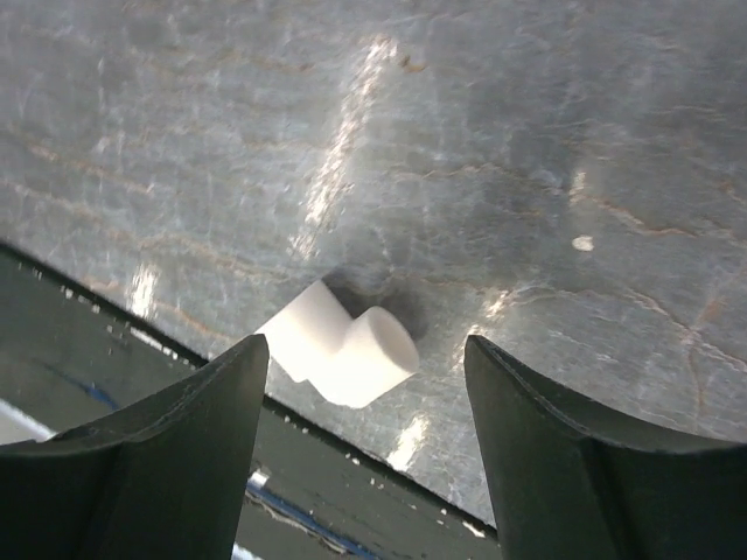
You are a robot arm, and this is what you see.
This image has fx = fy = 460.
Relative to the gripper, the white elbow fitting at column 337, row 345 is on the left.
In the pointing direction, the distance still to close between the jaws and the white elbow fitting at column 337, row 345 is 2 centimetres.
